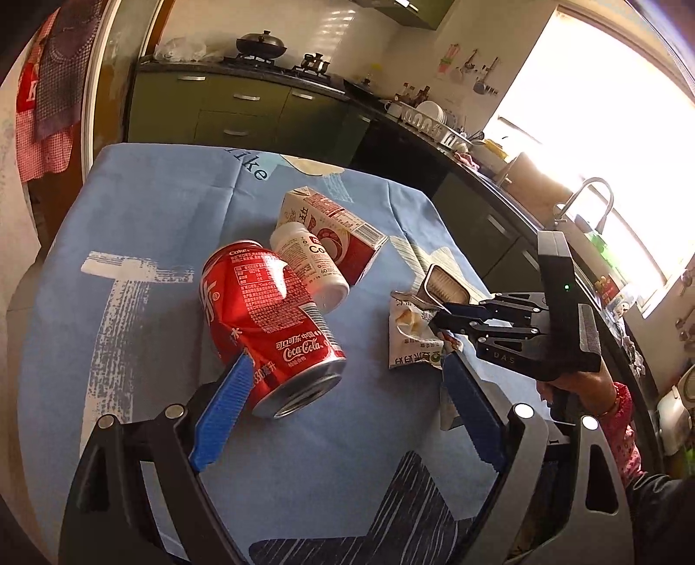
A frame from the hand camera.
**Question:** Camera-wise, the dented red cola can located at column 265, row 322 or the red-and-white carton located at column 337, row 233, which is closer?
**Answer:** The dented red cola can

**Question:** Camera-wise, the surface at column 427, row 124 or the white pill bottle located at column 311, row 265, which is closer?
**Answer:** The white pill bottle located at column 311, row 265

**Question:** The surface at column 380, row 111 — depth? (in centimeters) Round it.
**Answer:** ~136 centimeters

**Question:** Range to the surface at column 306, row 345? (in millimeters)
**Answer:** ~140 millimeters

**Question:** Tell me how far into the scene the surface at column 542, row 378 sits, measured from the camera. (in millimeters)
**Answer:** ~170 millimeters

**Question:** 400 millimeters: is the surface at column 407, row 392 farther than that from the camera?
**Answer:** Nope

